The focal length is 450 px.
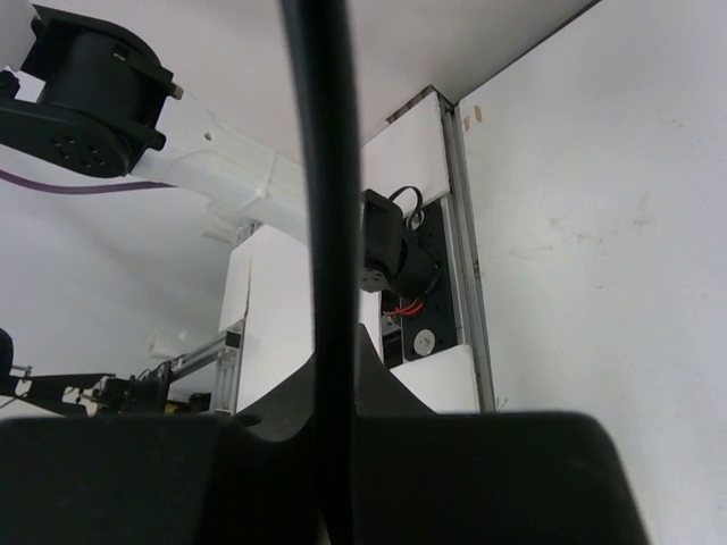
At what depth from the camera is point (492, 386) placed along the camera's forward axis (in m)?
0.437

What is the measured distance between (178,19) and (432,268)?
455 mm

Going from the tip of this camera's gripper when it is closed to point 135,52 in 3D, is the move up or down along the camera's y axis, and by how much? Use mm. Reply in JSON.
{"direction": "up", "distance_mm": 178}

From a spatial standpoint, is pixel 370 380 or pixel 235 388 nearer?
pixel 370 380

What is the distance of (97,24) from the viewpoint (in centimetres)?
30.4

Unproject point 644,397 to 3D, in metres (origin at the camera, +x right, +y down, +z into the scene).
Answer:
(0.209, 0.092, 0.334)

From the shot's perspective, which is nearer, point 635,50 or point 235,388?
point 635,50

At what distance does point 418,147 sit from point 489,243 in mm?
218

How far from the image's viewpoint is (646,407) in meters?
0.330

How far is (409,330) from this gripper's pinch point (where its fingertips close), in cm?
39.0

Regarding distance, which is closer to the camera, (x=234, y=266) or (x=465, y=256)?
(x=465, y=256)

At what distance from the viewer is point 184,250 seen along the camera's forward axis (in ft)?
3.723

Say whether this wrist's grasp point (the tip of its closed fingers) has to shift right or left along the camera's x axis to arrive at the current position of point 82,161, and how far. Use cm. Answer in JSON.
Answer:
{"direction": "left", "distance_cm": 19.7}

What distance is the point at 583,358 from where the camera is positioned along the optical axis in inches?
14.88

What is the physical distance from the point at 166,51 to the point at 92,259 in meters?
0.751

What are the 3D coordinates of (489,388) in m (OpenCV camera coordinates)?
(0.121, 0.111, 0.440)

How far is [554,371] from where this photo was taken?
392mm

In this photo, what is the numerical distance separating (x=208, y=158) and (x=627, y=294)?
1.168ft

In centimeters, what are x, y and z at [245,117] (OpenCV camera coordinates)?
(-19.0, -25.2, 71.1)

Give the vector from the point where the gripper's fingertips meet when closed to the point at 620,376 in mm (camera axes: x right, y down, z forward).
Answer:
(206, 60, 201)

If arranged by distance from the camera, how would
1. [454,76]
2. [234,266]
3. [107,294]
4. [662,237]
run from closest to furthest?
[662,237], [454,76], [234,266], [107,294]

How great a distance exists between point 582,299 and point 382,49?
1.445 ft

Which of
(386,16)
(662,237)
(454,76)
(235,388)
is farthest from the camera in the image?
(235,388)

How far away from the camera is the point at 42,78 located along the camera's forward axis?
0.302 meters

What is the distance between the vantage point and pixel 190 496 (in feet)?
0.099

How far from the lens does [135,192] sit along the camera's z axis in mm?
952

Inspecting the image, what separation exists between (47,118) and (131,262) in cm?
99.9
